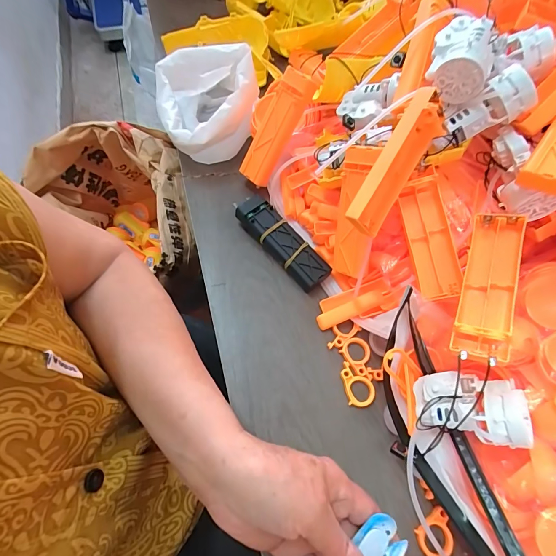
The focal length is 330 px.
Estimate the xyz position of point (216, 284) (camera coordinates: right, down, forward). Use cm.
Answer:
(-5.8, 0.6, 31.8)

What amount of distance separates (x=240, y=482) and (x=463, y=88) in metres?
0.30

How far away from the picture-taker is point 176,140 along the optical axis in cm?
33.6

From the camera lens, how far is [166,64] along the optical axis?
1.151 feet

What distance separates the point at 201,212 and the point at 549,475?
1.143 ft

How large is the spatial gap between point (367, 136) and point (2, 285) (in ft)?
0.89

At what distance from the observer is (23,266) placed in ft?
0.67

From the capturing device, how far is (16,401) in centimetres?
16.2

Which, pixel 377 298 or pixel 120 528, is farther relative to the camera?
pixel 377 298

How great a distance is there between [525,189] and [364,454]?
23.3 cm

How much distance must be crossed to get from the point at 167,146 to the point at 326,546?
664 mm

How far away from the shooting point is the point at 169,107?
0.35 meters

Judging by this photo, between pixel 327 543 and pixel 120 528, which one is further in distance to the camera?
pixel 120 528

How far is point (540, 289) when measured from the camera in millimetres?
238

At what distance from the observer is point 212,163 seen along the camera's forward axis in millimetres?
377

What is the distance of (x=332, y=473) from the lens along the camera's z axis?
0.21m

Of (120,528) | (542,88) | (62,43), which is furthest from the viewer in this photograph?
(62,43)

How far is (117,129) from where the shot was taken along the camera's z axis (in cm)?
64.6

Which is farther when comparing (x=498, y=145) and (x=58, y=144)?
(x=58, y=144)

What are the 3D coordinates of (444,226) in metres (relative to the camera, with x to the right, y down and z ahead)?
(0.132, -0.041, 0.267)

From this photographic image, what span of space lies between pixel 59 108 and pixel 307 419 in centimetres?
165.2

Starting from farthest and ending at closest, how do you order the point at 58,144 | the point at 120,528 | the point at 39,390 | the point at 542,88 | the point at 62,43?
the point at 62,43 > the point at 58,144 > the point at 542,88 > the point at 120,528 > the point at 39,390

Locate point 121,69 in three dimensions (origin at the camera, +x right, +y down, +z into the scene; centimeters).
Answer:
(-71.5, -95.1, 152.5)
